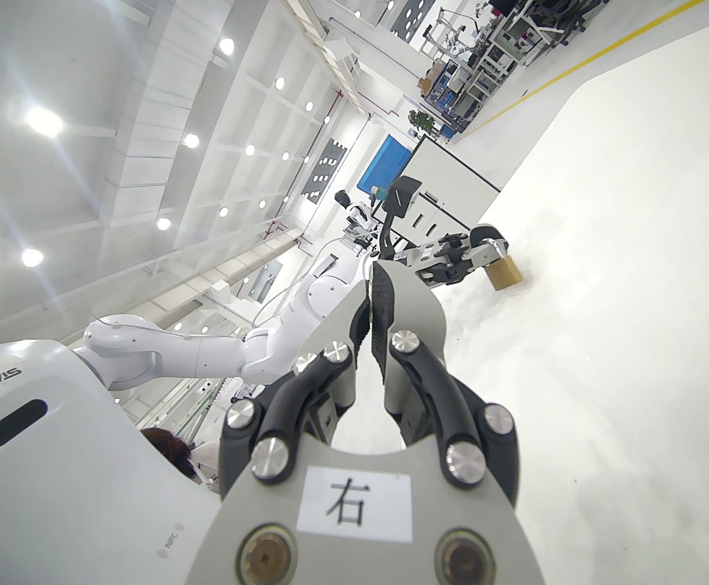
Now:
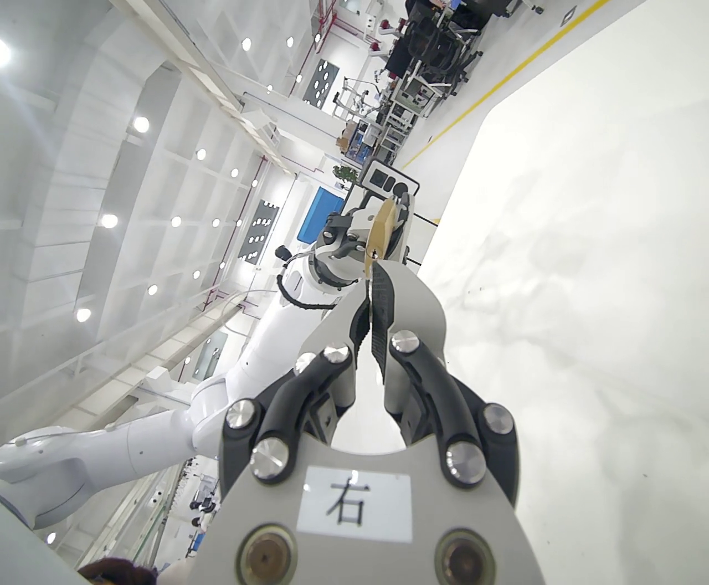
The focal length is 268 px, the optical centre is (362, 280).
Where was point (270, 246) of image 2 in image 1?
[332, 188]
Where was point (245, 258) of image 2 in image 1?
[307, 196]
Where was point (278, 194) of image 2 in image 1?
[348, 134]
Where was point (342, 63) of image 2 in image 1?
out of view
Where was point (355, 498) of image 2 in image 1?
on the gripper
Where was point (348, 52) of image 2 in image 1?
out of view
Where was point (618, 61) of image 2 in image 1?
out of view
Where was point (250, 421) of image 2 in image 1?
on the gripper
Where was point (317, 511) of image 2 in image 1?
on the gripper
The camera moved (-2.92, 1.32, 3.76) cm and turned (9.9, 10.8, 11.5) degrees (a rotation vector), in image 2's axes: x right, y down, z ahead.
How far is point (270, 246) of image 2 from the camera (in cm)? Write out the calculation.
Match in image 1: (332, 188)
Lens distortion: small
Corrected for the turn = (332, 188) rotated by (-9.9, -10.8, -11.5) degrees = (268, 247)
Parallax in x = 268 - 270 = -2 px, too small to triangulate
Depth by eye: about 581.2 cm
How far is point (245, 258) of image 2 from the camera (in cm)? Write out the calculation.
Match in image 1: (307, 196)
Lens distortion: small
Corrected for the turn = (307, 196) rotated by (-9.9, -10.8, -11.5) degrees = (243, 259)
Parallax in x = 243 - 245 = -2 px, too small to triangulate
Depth by eye: about 576.2 cm
